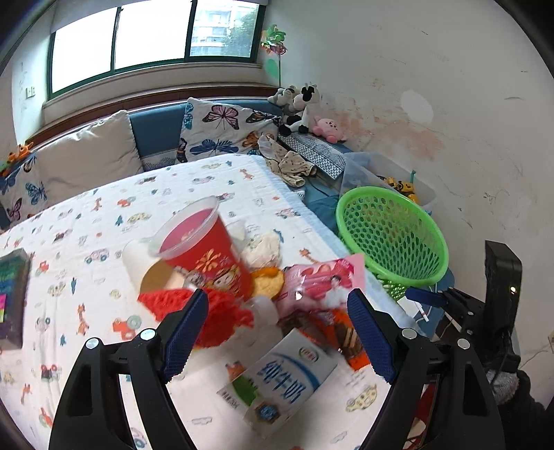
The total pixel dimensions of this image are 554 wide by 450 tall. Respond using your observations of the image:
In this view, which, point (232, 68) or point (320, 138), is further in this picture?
point (232, 68)

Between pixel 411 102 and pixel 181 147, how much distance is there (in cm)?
122.7

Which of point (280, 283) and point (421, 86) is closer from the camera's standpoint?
point (280, 283)

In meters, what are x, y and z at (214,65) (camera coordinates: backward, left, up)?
(-1.360, 0.542, 1.478)

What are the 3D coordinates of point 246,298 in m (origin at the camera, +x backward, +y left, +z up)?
(-0.238, 0.034, -0.073)

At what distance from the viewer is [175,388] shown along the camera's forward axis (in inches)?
6.72

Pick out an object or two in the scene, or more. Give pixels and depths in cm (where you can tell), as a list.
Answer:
- clear toy bin (391, 180)
- dark box (10, 297)
- milk carton (280, 384): 16.4 cm
- pink wrapper (321, 280): 24.1 cm
- red paper cup (204, 252): 18.7 cm
- green mesh basket (391, 235)

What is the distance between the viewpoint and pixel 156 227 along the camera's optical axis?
34.0 cm

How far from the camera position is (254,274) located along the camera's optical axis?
0.888 feet

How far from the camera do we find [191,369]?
0.192 metres

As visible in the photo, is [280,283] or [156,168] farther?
[156,168]

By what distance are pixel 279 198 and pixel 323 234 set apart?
0.415 feet

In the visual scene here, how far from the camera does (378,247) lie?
565 millimetres

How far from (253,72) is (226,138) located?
1.123 meters

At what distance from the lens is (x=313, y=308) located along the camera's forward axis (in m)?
0.237

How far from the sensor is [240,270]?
22.9 centimetres

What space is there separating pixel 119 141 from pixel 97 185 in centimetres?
24.4

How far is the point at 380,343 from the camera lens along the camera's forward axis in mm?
73
